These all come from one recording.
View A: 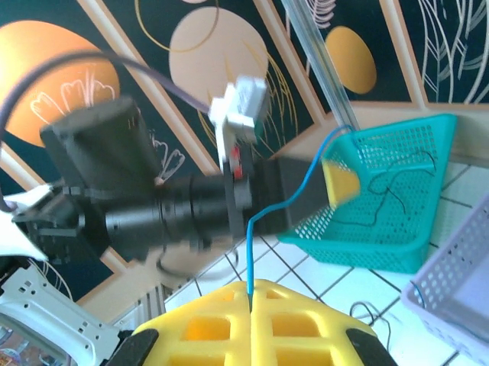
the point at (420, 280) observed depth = 37.9 cm
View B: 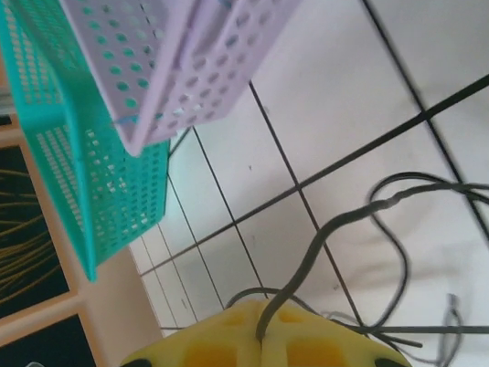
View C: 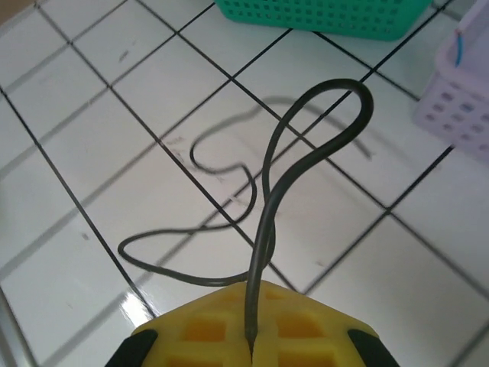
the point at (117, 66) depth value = 34.8 cm
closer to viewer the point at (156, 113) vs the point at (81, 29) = the point at (156, 113)
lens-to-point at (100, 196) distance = 29.4 cm
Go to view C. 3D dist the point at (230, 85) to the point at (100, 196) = 17.3 cm
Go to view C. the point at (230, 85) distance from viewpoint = 31.3 cm
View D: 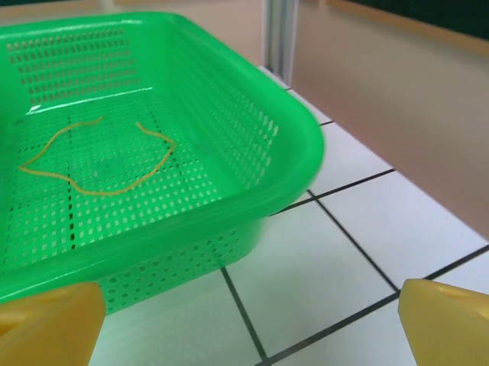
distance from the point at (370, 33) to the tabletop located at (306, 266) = 28.7 cm
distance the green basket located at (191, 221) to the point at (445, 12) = 30.2 cm
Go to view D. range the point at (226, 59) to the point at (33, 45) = 25.1 cm
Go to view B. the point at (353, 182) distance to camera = 20.1 cm
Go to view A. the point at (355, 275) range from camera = 53.2 cm
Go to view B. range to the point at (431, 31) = 14.6 cm
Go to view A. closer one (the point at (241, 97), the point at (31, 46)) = the point at (241, 97)
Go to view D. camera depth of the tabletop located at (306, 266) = 21.6 cm
